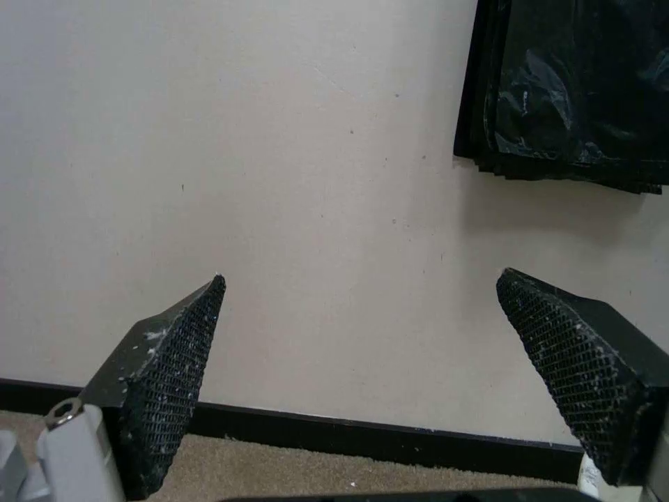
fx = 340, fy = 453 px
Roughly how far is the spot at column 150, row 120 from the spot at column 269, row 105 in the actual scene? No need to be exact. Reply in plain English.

Around 20 cm.

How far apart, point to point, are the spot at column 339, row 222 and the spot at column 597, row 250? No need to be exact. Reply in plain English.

About 39 cm.

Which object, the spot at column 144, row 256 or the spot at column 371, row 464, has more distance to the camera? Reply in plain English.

My answer is the spot at column 371, row 464.

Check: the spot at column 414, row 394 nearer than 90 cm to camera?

yes

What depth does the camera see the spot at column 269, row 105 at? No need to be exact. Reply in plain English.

51 cm.

